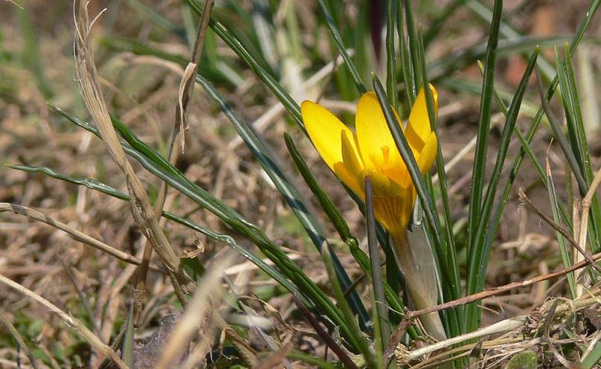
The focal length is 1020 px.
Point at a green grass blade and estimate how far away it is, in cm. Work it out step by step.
Location: (224, 215)
Endpoints: (54, 108), (349, 329)
Span in pixels = √((349 - 54)² + (329 - 108)²) = 369 px
True span ≈ 10.0 cm
Depth = focal length · true span / span in pixels = 1020 · 10.0 / 369 = 27.6 cm
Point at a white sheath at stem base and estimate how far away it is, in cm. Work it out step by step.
Location: (419, 276)
Endpoints: (404, 230), (438, 340)
Span in pixels = √((438 - 404)² + (340 - 230)²) = 115 px
True span ≈ 3.0 cm
Depth = focal length · true span / span in pixels = 1020 · 3.0 / 115 = 26.6 cm
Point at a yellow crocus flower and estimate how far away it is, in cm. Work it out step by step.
Location: (385, 181)
Endpoints: (358, 103), (443, 337)
Span in pixels = √((443 - 358)² + (337 - 103)²) = 249 px
True span ≈ 6.4 cm
Depth = focal length · true span / span in pixels = 1020 · 6.4 / 249 = 26.2 cm
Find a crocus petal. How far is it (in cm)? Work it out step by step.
Location: (374, 134)
Endpoints: (364, 94), (382, 168)
Span in pixels = √((382 - 364)² + (168 - 94)²) = 76 px
True span ≈ 2.0 cm
Depth = focal length · true span / span in pixels = 1020 · 2.0 / 76 = 26.8 cm
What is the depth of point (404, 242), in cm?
26.1
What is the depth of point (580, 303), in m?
0.27
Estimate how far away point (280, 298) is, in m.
0.35
